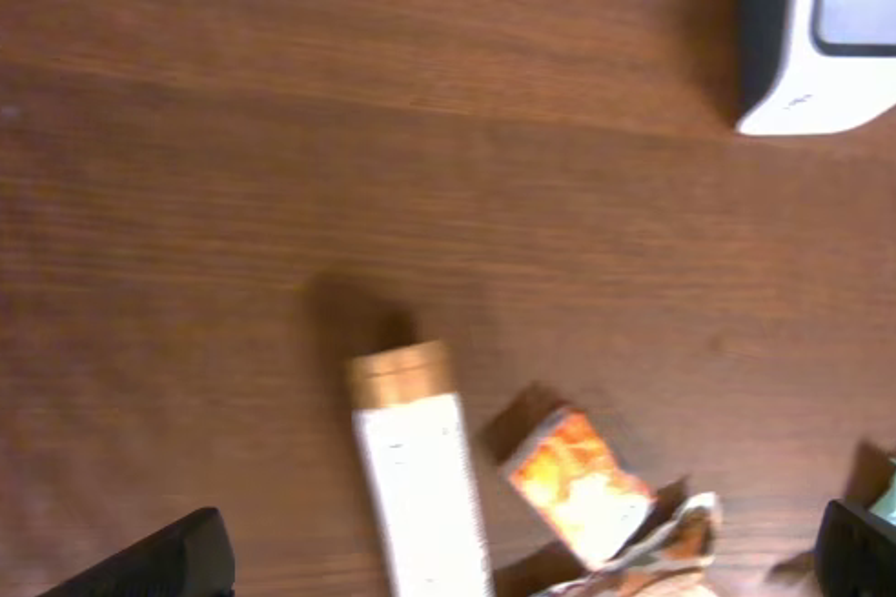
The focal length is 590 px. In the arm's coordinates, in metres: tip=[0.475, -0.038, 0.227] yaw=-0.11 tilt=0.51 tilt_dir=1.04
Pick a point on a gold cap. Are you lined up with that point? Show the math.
Gold cap: at (399, 375)
Spot straight below the gripper: (436, 402)
Gap right in the picture ~ -0.018 m
Gap up in the picture ~ 0.013 m
Picture right, in the arm's axes = (cos(yaw), sin(yaw)) = (cos(-0.11), sin(-0.11)) = (0.994, -0.110)
Picture up, in the arm's axes = (-sin(yaw), cos(yaw)) = (0.110, 0.994)
Move = gap right * picture right + gap up * picture up = -0.018 * (0.994, -0.110) + 0.013 * (0.110, 0.994) = (-0.016, 0.015) m
New position = tip + move = (0.475, -0.038) + (-0.016, 0.015) = (0.459, -0.023) m
Length of the move = sqrt((-0.016)**2 + 0.015**2) = 0.022 m
Lined up (within 0.02 m)? 0.022 >= 0.02, so no
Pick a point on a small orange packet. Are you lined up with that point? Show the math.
Small orange packet: at (589, 497)
Spot straight below the gripper: (436, 402)
Gap right in the picture ~ 0.082 m
Gap up in the picture ~ -0.054 m
Picture right, in the arm's axes = (cos(yaw), sin(yaw)) = (cos(-0.11), sin(-0.11)) = (0.994, -0.110)
Picture up, in the arm's axes = (-sin(yaw), cos(yaw)) = (0.110, 0.994)
Move = gap right * picture right + gap up * picture up = 0.082 * (0.994, -0.110) + (-0.054) * (0.110, 0.994) = (0.076, -0.063) m
New position = tip + move = (0.475, -0.038) + (0.076, -0.063) = (0.551, -0.101) m
Length of the move = sqrt(0.076**2 + (-0.063)**2) = 0.099 m
Lined up (within 0.02 m)? 0.099 >= 0.02, so no
